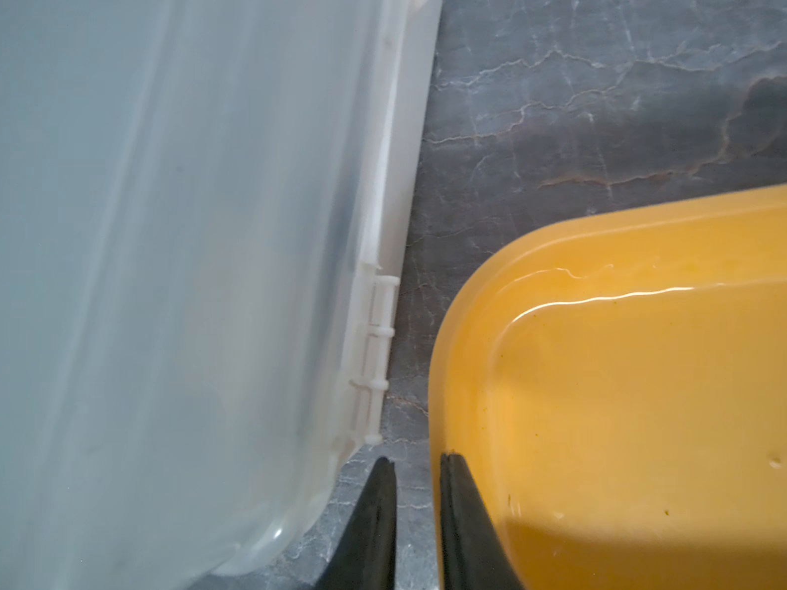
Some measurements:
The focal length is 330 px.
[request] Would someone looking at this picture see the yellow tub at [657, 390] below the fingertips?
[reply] No.
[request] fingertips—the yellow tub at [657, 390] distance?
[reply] 0.109m.
